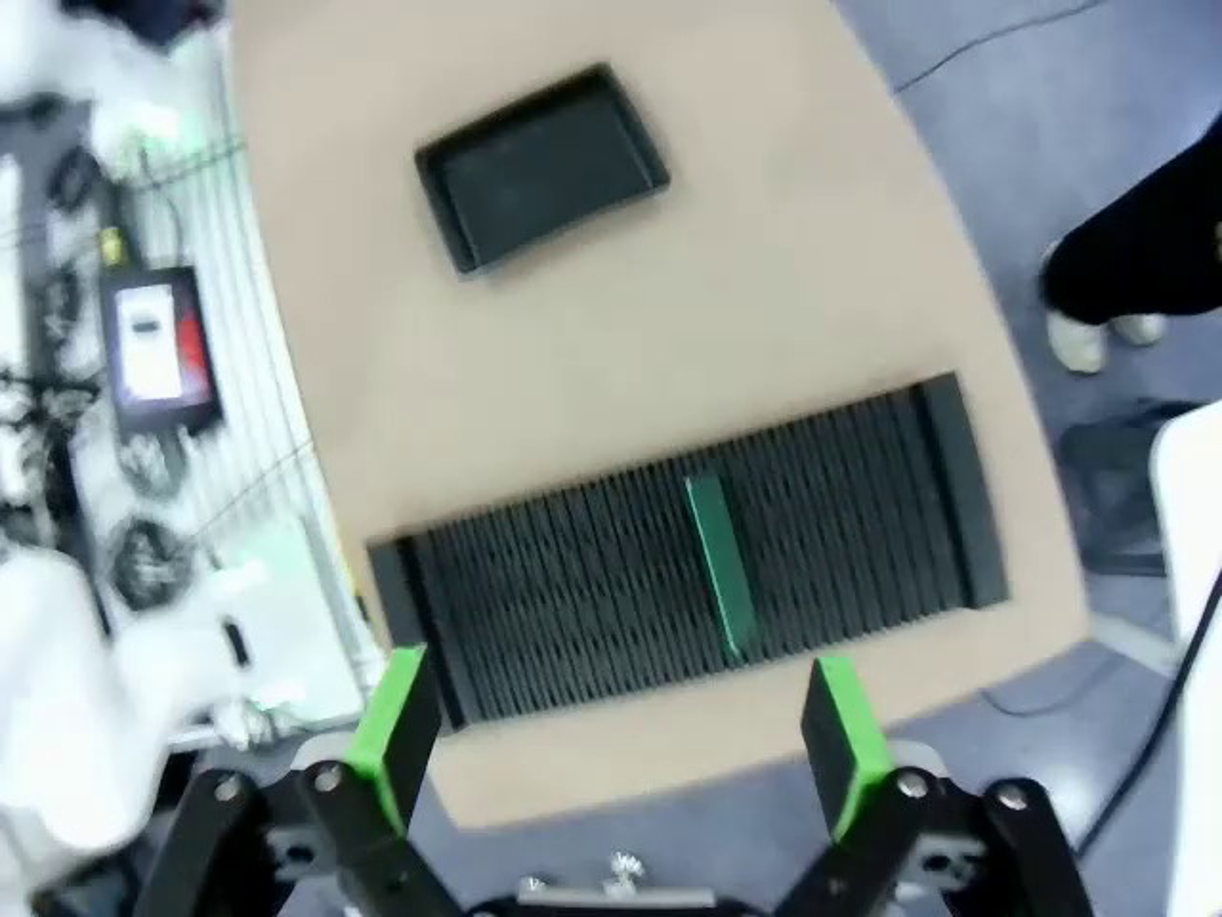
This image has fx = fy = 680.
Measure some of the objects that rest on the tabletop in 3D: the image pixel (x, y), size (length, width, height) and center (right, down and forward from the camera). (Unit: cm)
black plastic tray: [577, 148], [19.1, 13.2, 2.4], [-6.3, -25.2, 54.7] cm

